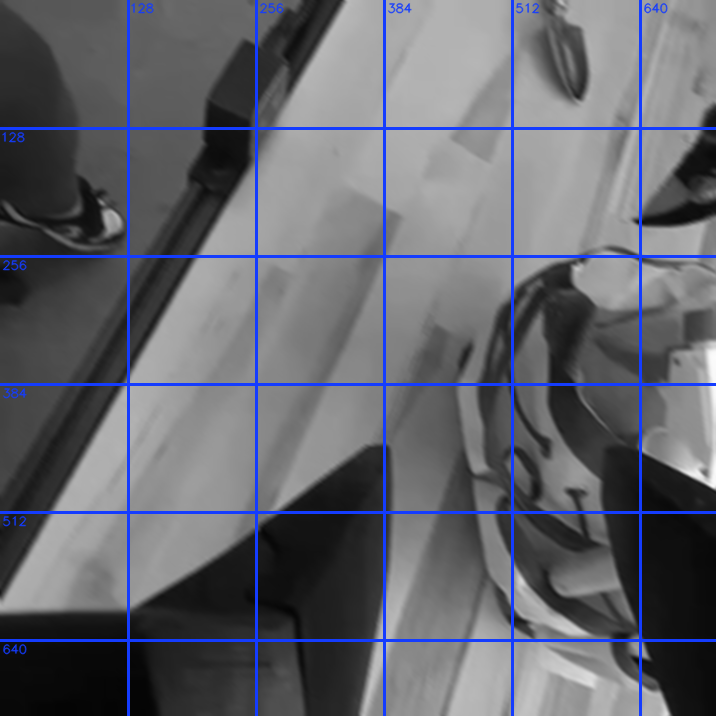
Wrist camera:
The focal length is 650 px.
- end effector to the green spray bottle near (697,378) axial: 15.1cm
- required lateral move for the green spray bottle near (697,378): right
